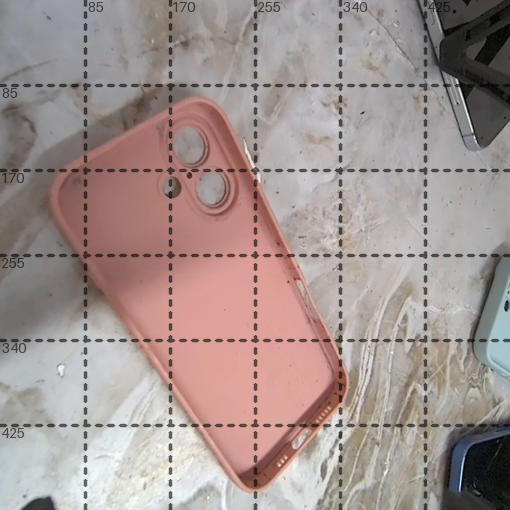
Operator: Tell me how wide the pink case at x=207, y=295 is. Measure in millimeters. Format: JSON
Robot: {"estimate_mm": 79}
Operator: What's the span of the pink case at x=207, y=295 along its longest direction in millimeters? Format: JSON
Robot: {"estimate_mm": 156}
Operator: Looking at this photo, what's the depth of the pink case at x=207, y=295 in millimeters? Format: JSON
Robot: {"estimate_mm": 177}
